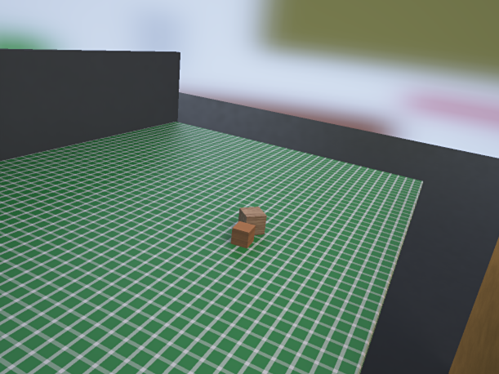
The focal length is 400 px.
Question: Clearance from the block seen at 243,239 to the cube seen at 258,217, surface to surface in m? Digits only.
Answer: 0.007

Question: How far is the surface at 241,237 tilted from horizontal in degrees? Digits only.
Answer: 90

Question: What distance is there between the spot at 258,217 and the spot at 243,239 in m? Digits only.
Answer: 0.061

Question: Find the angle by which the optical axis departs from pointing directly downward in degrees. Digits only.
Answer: 69

